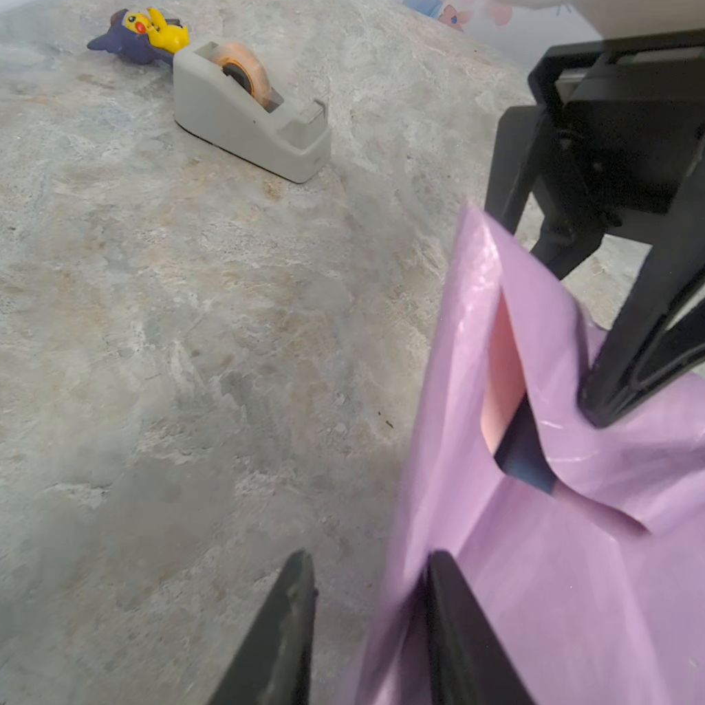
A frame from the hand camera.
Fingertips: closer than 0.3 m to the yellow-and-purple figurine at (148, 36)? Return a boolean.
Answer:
False
